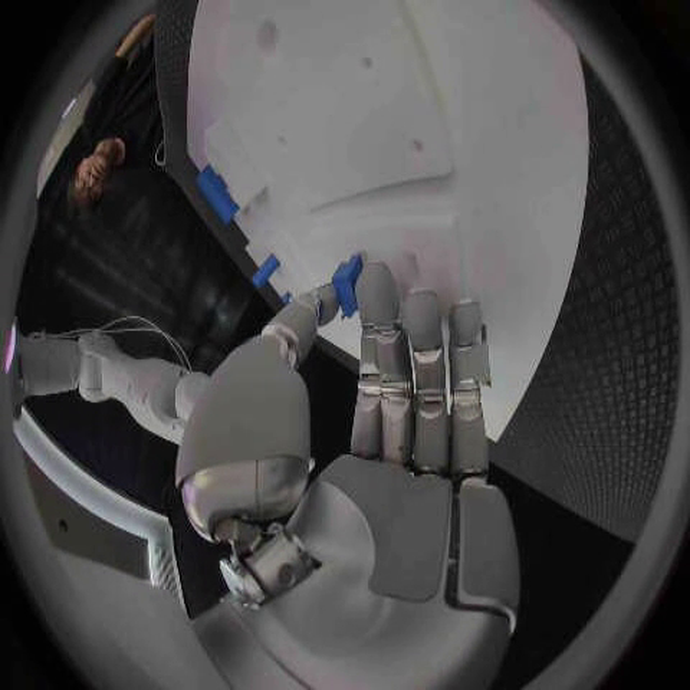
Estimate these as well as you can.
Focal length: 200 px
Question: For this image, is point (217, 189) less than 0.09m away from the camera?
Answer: no

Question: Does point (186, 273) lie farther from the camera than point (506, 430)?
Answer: yes

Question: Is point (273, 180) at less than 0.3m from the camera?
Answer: yes

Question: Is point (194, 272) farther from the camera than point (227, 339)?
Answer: no

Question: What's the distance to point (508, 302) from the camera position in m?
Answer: 0.080

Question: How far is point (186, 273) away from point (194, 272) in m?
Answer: 0.033

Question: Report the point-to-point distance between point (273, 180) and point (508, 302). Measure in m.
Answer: 0.179

